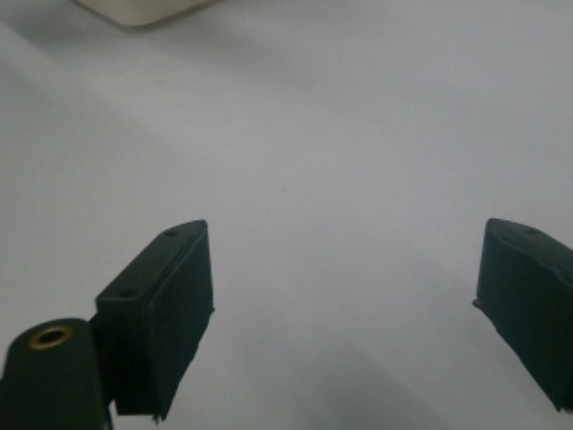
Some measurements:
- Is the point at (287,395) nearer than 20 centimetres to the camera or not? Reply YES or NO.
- YES.
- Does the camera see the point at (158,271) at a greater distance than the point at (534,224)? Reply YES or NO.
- NO.
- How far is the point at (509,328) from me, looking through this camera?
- About 8.1 centimetres from the camera.
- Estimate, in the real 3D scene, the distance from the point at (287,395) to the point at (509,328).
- Best guess: 7.5 centimetres.
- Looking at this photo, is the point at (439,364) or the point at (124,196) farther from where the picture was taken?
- That would be the point at (124,196).
